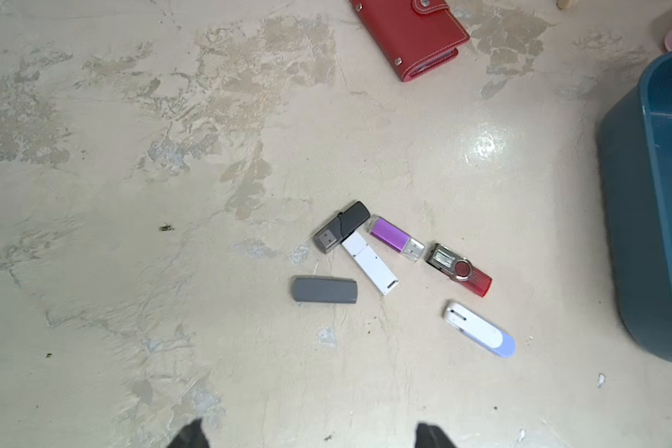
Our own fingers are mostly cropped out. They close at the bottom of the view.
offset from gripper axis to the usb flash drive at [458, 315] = right: 117 millimeters / down: 108 millimeters
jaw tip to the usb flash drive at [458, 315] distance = 245 millimeters
